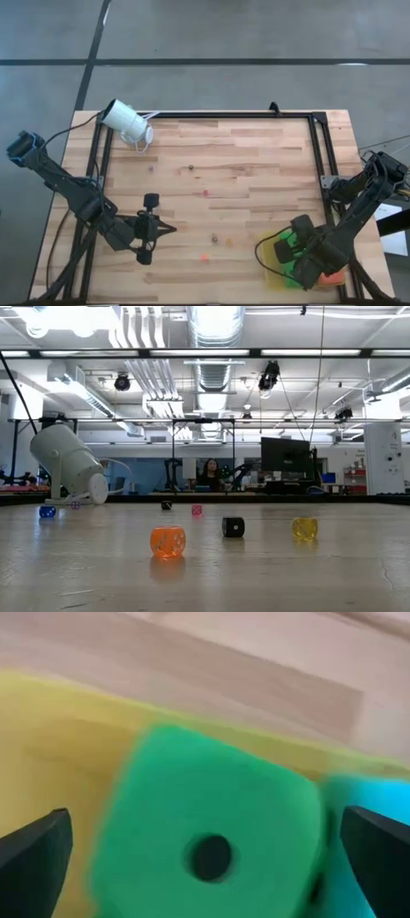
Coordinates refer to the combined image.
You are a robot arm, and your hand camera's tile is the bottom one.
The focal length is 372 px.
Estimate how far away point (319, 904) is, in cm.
14.8
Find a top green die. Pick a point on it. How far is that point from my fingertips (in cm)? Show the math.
Where the fingertips would meet: pixel (218, 829), depth ≈ 10.9 cm
Top green die: pixel (207, 849), depth ≈ 13.0 cm
Forward = object depth − fingertip depth = 13.0 − 10.9 = 2.1 cm
Right of the fingertips ≈ -0.2 cm
Down from the fingertips ≈ 1.1 cm
Straight-line distance = √(forward² + right² + down²) = √(2.1² + (-0.2)² + 1.1²) = 2.4 cm
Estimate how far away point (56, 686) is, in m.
0.208
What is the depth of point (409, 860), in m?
0.080
